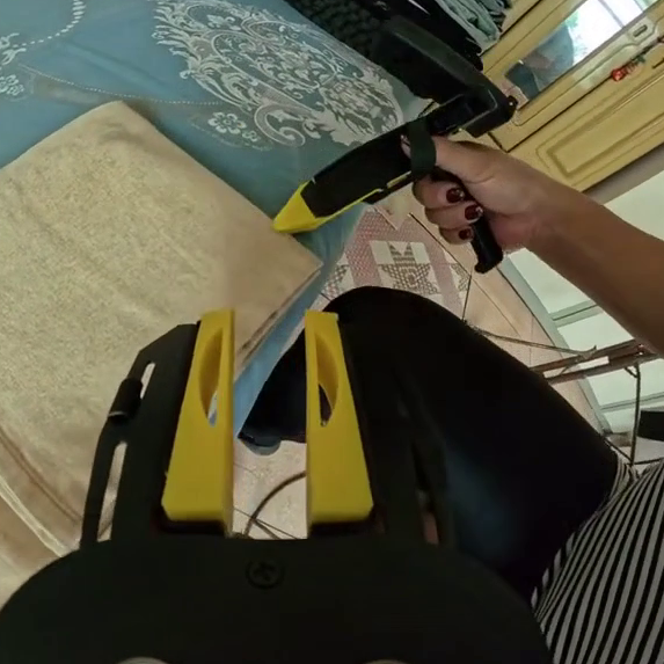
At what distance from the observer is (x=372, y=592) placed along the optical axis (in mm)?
46

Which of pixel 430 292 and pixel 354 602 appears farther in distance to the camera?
pixel 430 292

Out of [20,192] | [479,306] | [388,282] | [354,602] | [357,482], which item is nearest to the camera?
[354,602]

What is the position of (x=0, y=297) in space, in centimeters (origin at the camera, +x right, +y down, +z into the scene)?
(-26.6, -2.8, 17.2)

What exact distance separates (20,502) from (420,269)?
1653mm

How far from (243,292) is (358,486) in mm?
239

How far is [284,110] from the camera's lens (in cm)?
42.2

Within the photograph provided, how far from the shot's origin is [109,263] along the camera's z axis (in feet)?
0.75

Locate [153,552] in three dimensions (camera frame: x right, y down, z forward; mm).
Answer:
(-30, 40, 44)

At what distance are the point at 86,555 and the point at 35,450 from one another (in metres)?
0.21

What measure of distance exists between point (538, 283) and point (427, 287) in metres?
1.13

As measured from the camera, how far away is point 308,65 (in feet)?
1.65

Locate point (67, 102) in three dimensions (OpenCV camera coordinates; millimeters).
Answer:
(-307, -288, 247)

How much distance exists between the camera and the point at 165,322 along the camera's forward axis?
241 millimetres

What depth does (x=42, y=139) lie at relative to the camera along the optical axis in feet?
0.74

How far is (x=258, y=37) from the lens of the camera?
464mm

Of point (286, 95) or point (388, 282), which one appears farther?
point (388, 282)

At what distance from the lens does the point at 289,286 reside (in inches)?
12.08

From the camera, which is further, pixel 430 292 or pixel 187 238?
pixel 430 292

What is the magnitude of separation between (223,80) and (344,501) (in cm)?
54.4

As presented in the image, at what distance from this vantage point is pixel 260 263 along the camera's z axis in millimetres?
298

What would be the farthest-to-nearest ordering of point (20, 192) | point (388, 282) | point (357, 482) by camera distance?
point (388, 282) > point (20, 192) > point (357, 482)

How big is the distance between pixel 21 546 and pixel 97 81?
529mm
